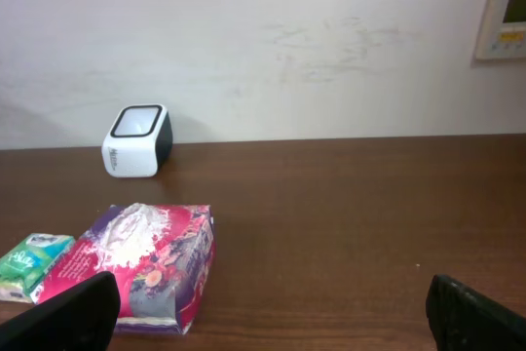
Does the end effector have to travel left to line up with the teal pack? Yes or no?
yes

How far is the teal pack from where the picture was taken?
30.3 centimetres

